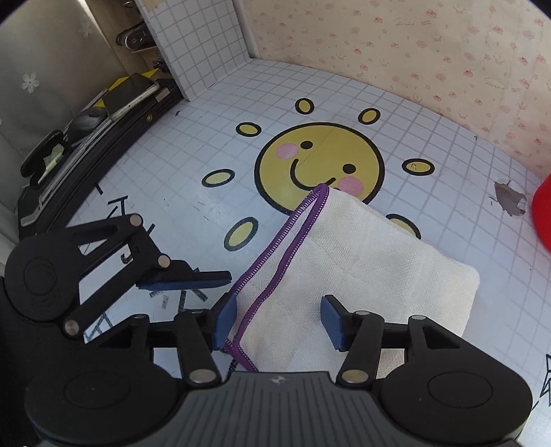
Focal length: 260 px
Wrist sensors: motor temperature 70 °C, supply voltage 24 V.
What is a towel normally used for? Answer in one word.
Drying

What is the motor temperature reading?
70 °C

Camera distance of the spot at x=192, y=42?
279 millimeters

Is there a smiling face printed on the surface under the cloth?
Yes, there is.

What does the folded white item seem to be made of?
It seems to be made of soft fabric.

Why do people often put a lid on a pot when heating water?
A lid keeps the heat in, so the water boils sooner.

